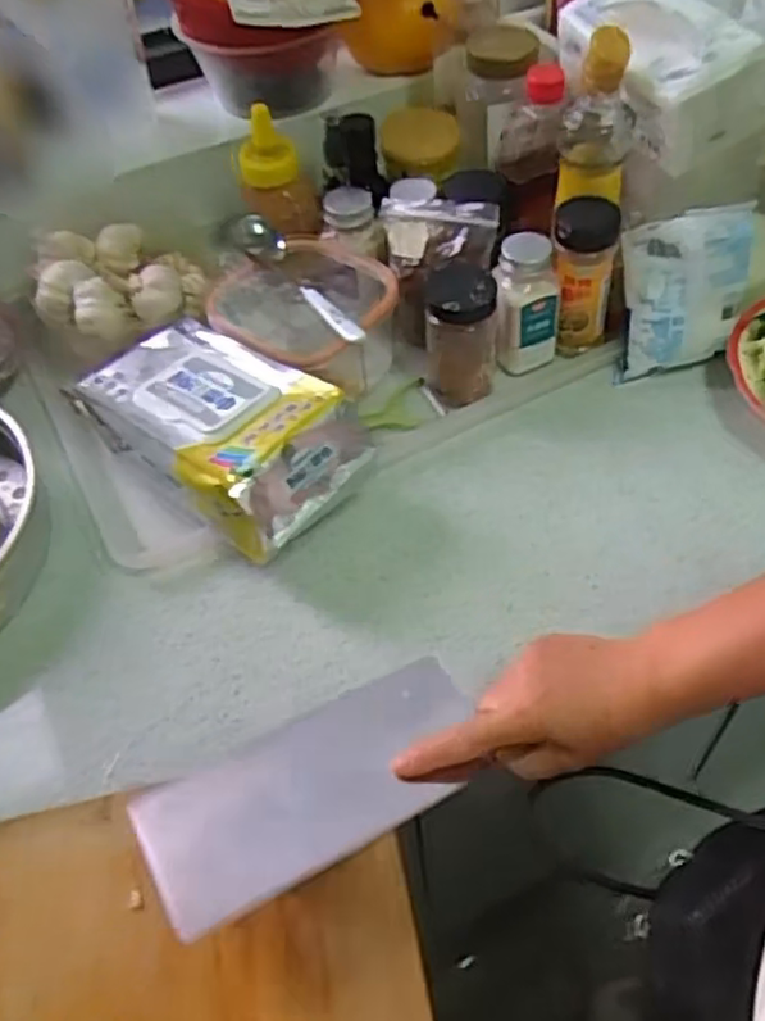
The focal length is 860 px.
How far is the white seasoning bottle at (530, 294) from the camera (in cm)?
74.4
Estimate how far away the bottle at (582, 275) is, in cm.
75.7
